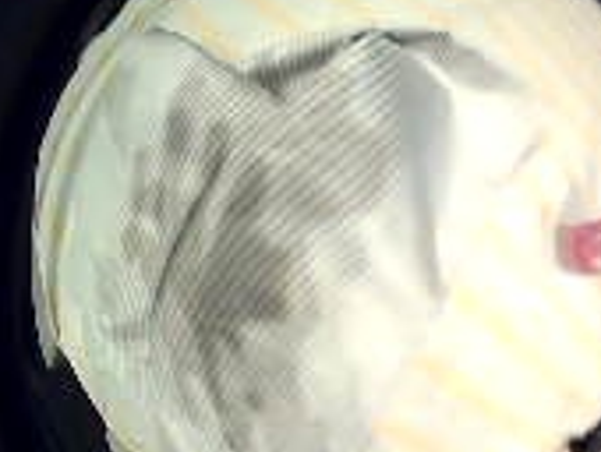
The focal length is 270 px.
- how far is it the spot at pixel (546, 446) to the spot at pixel (447, 164)
Report lengths in millimetres. Number only.
= 326
- Looking at this photo, what's the depth of the spot at pixel (408, 273), in millimetres? Number only.
= 192
- Tell me the distance from the camera to the spot at pixel (539, 386). Report lengths in millimetres. Number only.
= 153
- How much distance lies between the spot at pixel (567, 316) and the spot at pixel (355, 206), point to point, in millimetres? Number only.
= 236
- what is distance of the spot at pixel (355, 206) to the camera
Report lengths in millimetres. Number only.
= 193
- Please tell me the depth of the spot at pixel (447, 164) as seen from the camera. Report lengths in millimetres. Number only.
= 198
- So how far away from us is the spot at pixel (369, 273) in this picture, in millimetres? Number only.
= 198
